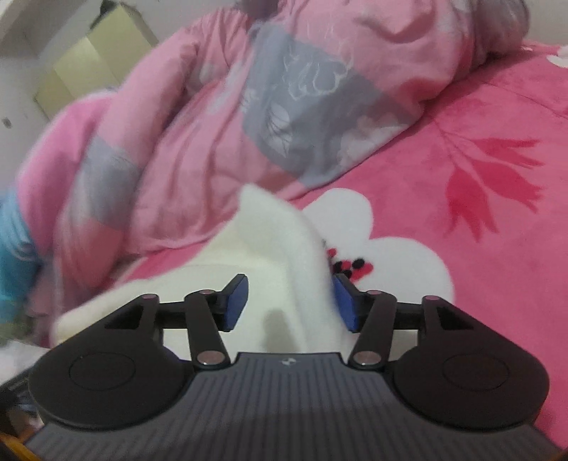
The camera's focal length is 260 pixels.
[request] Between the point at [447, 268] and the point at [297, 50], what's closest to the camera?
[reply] The point at [447, 268].
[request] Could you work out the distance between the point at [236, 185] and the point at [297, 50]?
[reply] 18.3 centimetres.
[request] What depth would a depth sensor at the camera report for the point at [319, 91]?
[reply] 24.8 centimetres.
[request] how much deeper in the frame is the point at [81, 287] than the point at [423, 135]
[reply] 11.3 centimetres.
